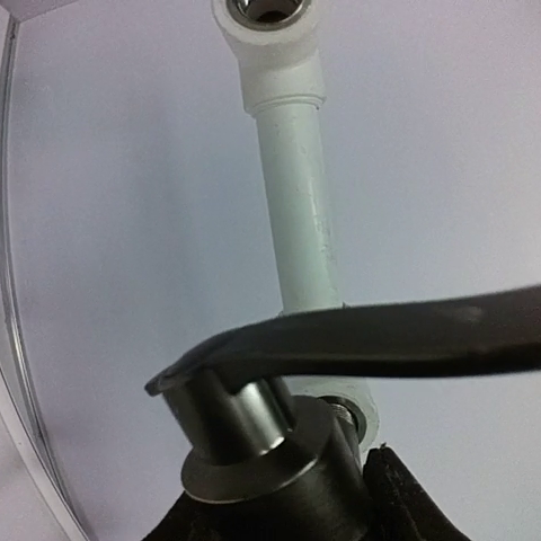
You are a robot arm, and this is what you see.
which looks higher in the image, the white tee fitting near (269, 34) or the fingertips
the white tee fitting near (269, 34)
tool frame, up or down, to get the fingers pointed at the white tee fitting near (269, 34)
up
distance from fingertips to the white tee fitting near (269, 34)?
12.7 centimeters
